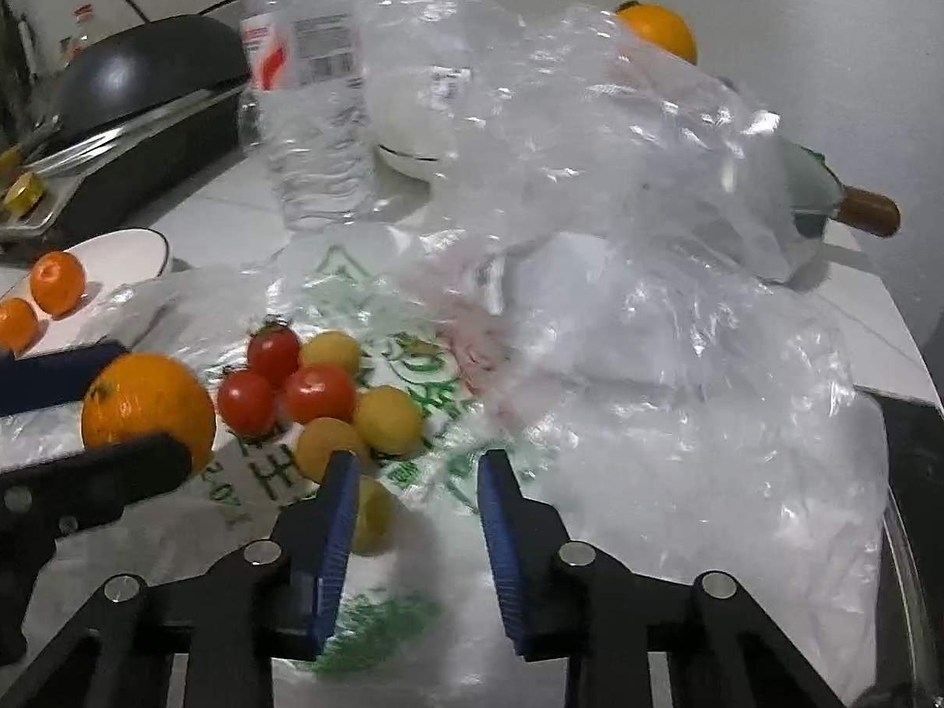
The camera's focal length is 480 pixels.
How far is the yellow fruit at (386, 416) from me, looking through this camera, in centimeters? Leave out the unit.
17.1
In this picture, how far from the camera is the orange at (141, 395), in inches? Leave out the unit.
4.5
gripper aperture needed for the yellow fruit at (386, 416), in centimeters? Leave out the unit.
2.5
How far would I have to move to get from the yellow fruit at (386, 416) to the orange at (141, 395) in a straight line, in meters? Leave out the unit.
0.086
